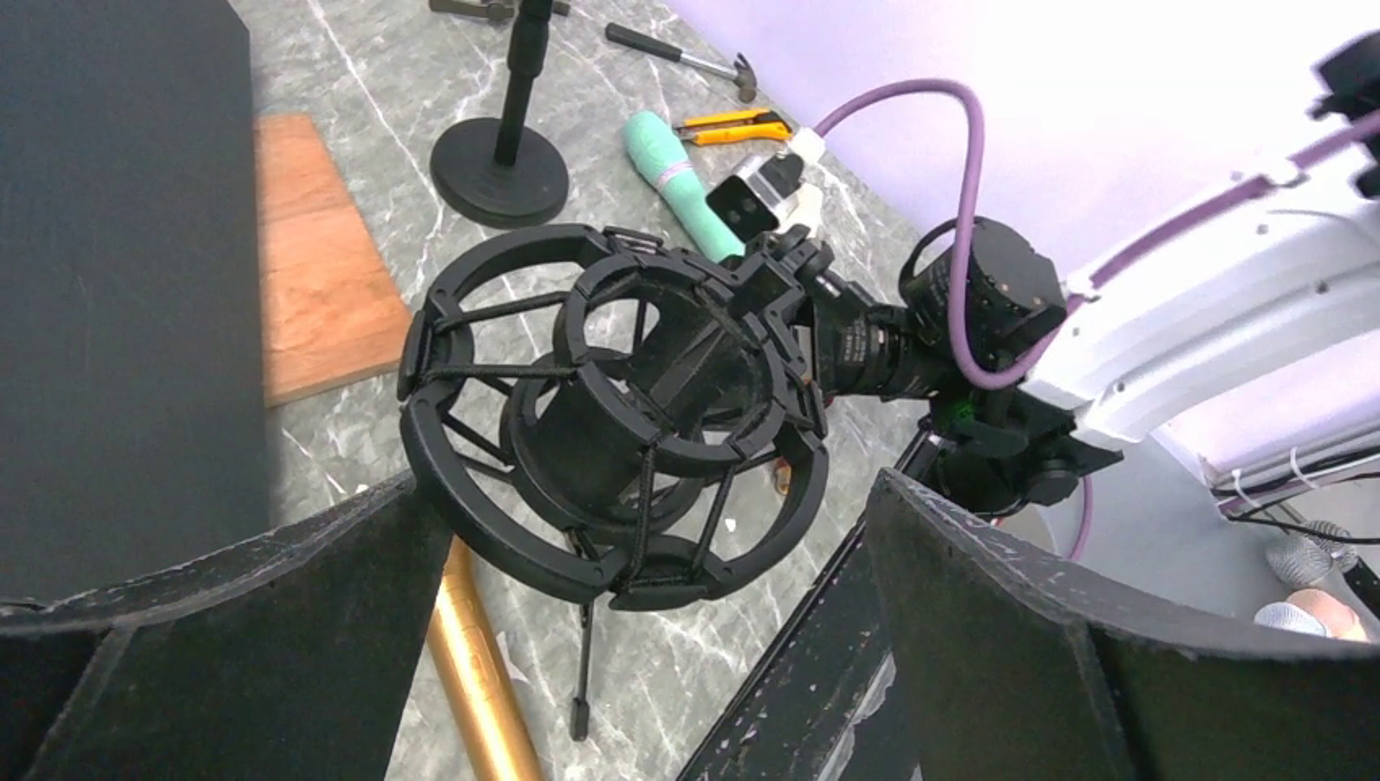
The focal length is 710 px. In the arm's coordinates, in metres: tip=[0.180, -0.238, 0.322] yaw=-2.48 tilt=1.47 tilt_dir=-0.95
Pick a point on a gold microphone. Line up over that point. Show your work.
Gold microphone: pixel (462, 641)
Going straight down, the gripper lands at: (659, 477)
Gap right in the image ≈ -0.014 m
Gap up in the image ≈ 0.026 m, ignoring height (the point only appears below the landing spot because of the viewpoint)
Image right, in the arm's axes = (cos(yaw), sin(yaw)) = (cos(-2.48), sin(-2.48)) = (-0.789, -0.614)
Image up, in the arm's axes = (-sin(yaw), cos(yaw)) = (0.614, -0.789)
Move = gap right * image right + gap up * image up = -0.014 * (-0.789, -0.614) + 0.026 * (0.614, -0.789) = (0.027, -0.012) m
Goal = tip + move = (0.180, -0.238) + (0.027, -0.012) = (0.207, -0.250) m
Distance to move = sqrt(0.027^2 + (-0.012)^2) = 0.030 m
Lined up before moving (within 0.02 m)? 0.030 >= 0.02, so no
